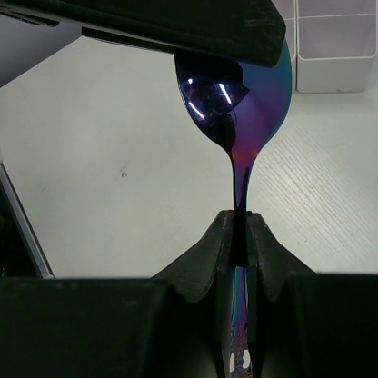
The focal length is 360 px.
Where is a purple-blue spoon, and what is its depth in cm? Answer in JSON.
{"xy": [243, 107], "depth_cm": 12.0}
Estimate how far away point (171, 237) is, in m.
0.435
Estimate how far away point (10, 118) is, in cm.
55.4
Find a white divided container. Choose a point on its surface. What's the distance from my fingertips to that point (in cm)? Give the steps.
Where the fingertips would meet: pixel (239, 219), depth ≈ 14.9 cm
White divided container: pixel (334, 26), depth ≈ 43.7 cm
Forward = object depth − fingertip depth = 43.7 − 14.9 = 28.8 cm
Right of the fingertips ≈ 11.6 cm
Down from the fingertips ≈ -19.5 cm
Total distance = √(forward² + right² + down²) = √(28.8² + 11.6² + (-19.5)²) = 36.7 cm
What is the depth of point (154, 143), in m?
0.495
